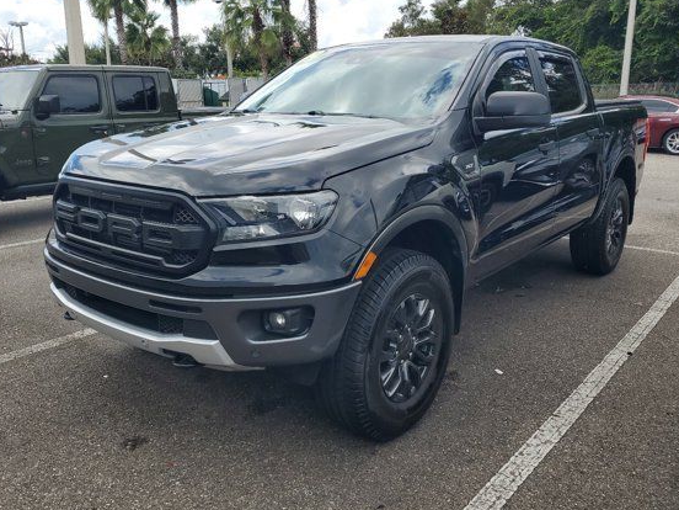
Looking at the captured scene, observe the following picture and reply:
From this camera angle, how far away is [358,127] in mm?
2955

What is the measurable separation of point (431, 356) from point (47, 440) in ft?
5.92

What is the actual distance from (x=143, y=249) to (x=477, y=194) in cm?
166

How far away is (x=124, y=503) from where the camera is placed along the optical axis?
2458 millimetres

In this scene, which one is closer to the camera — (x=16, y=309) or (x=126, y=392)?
(x=126, y=392)

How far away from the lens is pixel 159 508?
2.43m

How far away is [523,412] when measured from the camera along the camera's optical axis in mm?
3123

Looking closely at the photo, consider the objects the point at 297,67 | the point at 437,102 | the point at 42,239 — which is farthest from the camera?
the point at 42,239

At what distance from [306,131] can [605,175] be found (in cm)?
289

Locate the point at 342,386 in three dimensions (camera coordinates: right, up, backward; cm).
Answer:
(1, -53, -255)

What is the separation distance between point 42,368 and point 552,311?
339 cm

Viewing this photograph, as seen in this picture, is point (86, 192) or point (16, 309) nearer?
point (86, 192)

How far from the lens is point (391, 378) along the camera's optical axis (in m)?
2.79

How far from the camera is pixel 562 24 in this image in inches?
1390

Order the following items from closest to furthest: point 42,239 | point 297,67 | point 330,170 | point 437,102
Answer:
point 330,170, point 437,102, point 297,67, point 42,239

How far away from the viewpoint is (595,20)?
106 feet

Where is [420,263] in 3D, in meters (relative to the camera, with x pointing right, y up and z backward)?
(0.36, -0.03, -2.75)

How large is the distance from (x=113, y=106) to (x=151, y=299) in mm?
5950

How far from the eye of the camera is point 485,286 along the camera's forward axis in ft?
16.6

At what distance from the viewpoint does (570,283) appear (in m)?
5.13

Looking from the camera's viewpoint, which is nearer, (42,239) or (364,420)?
(364,420)

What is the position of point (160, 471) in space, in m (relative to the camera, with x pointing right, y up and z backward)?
(-0.75, -0.91, -2.66)

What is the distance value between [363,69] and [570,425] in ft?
7.43
